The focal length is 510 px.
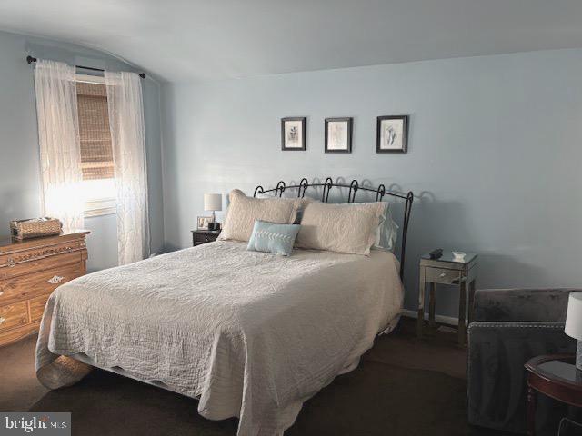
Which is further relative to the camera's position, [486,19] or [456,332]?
[456,332]

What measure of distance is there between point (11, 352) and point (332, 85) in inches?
133

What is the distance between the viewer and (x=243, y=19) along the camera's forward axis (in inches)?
154

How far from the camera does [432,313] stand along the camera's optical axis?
158 inches

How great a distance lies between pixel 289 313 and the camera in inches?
111

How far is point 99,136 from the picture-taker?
5137mm

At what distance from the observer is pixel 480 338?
2.66 m

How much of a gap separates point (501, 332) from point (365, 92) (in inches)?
100

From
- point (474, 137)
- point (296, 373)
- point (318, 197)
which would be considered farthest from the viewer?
point (318, 197)

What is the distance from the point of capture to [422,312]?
3945mm

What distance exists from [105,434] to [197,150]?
3405 millimetres

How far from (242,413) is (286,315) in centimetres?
56

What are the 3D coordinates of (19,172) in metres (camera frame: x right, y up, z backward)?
(-2.34, 0.40, -4.44)

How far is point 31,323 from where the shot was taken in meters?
4.13

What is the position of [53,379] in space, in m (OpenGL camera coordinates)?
(-1.49, -1.01, -3.22)

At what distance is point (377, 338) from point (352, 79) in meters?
2.22

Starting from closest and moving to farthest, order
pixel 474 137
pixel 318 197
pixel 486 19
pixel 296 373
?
pixel 296 373 → pixel 486 19 → pixel 474 137 → pixel 318 197

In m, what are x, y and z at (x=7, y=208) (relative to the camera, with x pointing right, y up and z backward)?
(-2.40, 0.08, -4.37)

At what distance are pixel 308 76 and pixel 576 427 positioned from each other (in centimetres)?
345

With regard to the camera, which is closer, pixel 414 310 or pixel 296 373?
pixel 296 373

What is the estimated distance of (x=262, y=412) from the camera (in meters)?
2.56

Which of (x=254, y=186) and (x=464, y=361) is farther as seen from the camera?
(x=254, y=186)

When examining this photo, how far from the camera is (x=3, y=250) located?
12.7 feet
